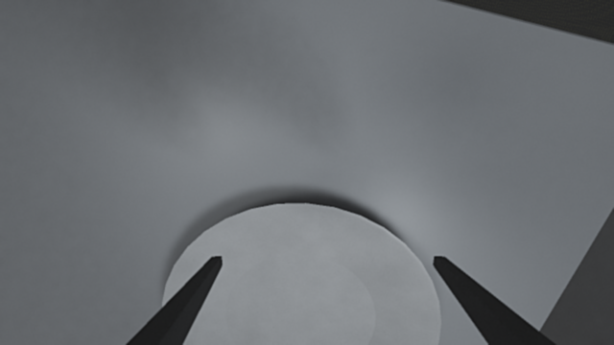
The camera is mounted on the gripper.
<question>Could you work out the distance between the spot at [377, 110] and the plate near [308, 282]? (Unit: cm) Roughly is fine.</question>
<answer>About 15cm</answer>
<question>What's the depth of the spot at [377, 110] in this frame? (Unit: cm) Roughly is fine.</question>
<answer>About 17cm</answer>
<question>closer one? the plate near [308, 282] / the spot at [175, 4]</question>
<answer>The spot at [175, 4]</answer>
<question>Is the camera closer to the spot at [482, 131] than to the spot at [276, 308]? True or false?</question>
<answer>True</answer>
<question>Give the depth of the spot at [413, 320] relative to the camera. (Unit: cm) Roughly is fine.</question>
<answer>About 19cm</answer>
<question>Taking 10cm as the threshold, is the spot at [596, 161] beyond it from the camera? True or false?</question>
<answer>True</answer>
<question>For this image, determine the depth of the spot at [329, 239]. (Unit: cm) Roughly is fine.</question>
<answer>About 18cm</answer>
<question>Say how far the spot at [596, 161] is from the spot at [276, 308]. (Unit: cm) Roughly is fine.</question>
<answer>About 27cm</answer>
